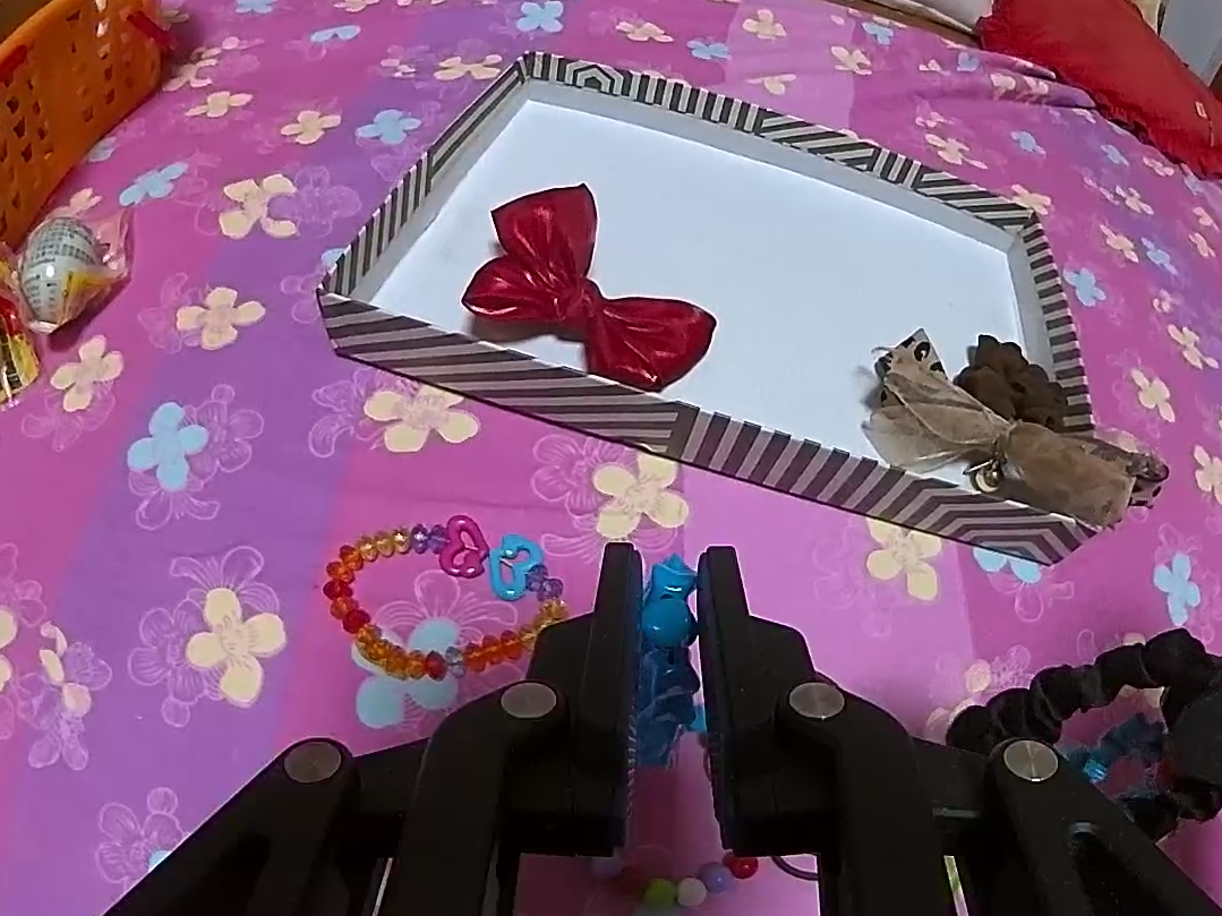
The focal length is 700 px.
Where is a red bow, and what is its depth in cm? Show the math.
Location: (638, 340)
Opposite edges: (496, 232), (709, 340)
Size in pixels = sqrt((709 - 496)^2 + (340 - 232)^2) = 239 px
Actual size: about 10.3 cm
Distance from the camera = focal length * actual size / size in pixels = 700 * 10.3 / 239 = 30.2 cm
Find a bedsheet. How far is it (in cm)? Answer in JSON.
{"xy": [109, 635], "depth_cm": 18.0}
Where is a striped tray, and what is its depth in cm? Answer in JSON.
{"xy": [808, 467], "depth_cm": 24.9}
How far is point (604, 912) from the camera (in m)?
0.168
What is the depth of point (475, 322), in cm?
29.0
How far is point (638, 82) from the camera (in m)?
0.380
